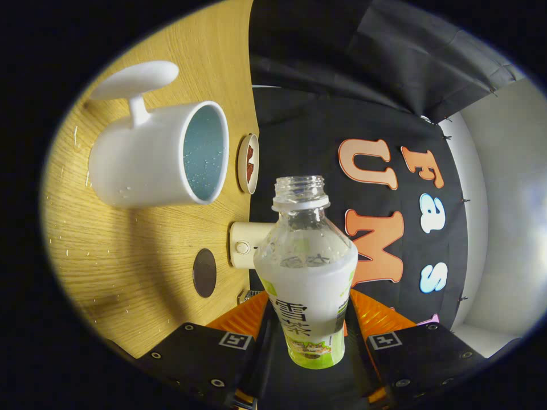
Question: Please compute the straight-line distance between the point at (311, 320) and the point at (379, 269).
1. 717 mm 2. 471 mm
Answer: 1.

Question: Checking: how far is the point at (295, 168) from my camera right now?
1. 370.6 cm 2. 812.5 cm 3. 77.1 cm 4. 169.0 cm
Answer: 3.

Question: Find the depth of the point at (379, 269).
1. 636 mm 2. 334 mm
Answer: 1.

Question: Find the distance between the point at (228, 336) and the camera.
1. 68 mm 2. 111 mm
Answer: 1.

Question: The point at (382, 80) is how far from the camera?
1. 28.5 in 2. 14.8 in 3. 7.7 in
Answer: 1.

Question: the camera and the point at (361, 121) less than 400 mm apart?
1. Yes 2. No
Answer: 2.

